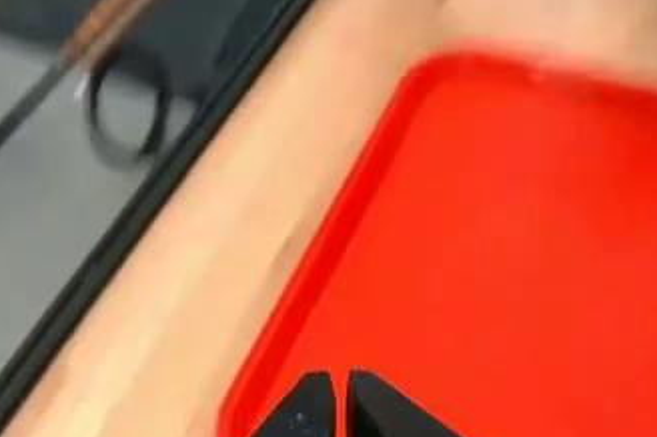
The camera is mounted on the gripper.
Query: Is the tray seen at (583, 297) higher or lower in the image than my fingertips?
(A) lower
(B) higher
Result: (B) higher
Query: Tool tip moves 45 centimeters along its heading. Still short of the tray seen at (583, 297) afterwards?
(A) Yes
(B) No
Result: (B) No
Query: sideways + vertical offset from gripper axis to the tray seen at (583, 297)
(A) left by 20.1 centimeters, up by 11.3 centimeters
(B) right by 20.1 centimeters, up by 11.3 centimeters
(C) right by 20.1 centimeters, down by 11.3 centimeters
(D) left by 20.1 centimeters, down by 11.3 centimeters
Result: (C) right by 20.1 centimeters, down by 11.3 centimeters
